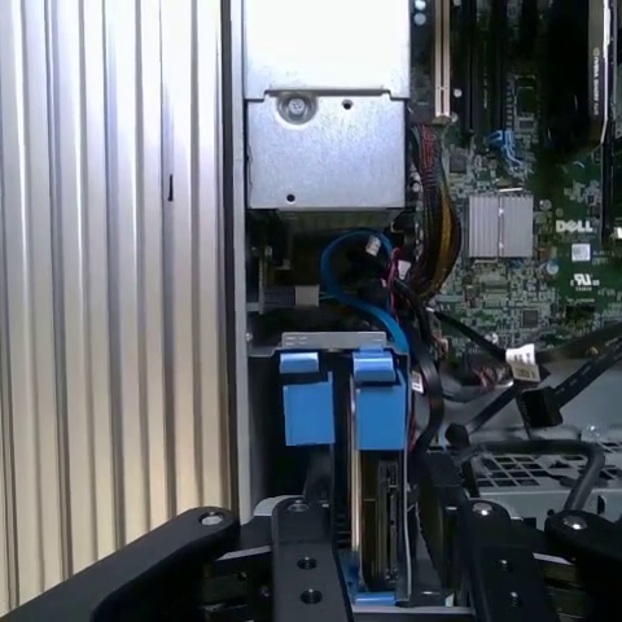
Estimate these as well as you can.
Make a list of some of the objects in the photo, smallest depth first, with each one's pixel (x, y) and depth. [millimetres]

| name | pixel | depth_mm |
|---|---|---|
| black cable | [423, 360] | 255 |
| black cable | [401, 288] | 271 |
| blue cable | [329, 284] | 278 |
| black cable | [459, 436] | 321 |
| blue cable | [503, 140] | 336 |
| black cable | [467, 394] | 352 |

